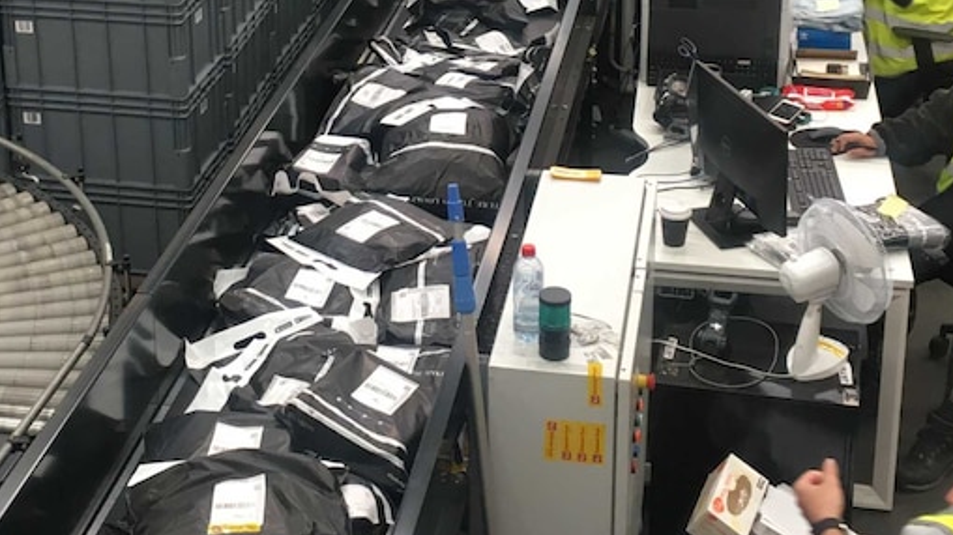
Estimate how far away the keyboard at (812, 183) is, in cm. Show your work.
Endpoints: (791, 145), (791, 221)
True size ≈ 22.9 cm
Size in the image = 221 − 145 = 76 px
Focal length ≈ 1680 px
Distance from the camera = focal length × true size ÷ size in the image = 1680 × 22.9 ÷ 76 = 506.2 cm
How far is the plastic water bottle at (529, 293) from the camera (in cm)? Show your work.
Endpoints: (532, 243), (521, 345)
True size ≈ 23.0 cm
Size in the image = √((532 − 521)² + (345 − 243)²) = 103 px
Distance from the camera = focal length × true size ÷ size in the image = 1680 × 23.0 ÷ 103 = 375.1 cm
